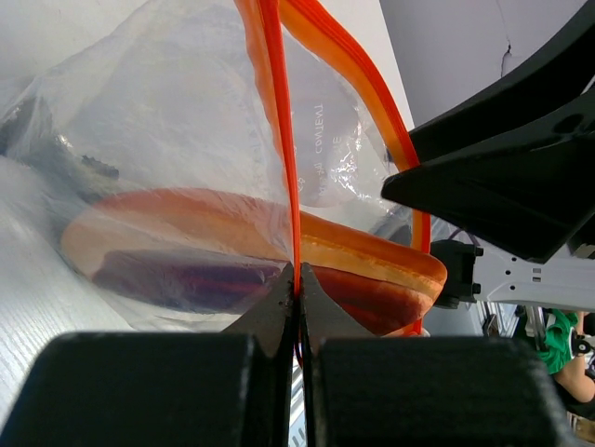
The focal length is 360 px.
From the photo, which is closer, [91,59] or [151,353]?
[151,353]

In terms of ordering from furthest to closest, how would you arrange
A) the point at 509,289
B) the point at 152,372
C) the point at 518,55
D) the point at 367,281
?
the point at 518,55 > the point at 509,289 > the point at 367,281 > the point at 152,372

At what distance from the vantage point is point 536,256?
0.16 m

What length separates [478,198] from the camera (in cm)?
16.0

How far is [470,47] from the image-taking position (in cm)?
61.3

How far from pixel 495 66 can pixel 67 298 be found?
68.4cm

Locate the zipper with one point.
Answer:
[278,140]

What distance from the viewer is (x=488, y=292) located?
16.99 inches

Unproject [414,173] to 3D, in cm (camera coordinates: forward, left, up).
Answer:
(17.3, -5.5, 2.3)

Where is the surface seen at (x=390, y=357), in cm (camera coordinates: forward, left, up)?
(3.3, -0.8, -1.2)

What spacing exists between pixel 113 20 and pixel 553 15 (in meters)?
0.59

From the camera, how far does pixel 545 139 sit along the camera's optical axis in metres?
0.13

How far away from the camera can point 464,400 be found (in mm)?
31

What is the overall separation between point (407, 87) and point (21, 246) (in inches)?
26.44

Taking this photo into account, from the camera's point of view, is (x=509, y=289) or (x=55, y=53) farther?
(x=509, y=289)

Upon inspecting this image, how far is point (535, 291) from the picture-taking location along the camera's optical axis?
409mm

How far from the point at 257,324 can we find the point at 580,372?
5.211 feet

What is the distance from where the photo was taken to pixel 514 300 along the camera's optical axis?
0.42 meters

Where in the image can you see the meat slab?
(233, 251)
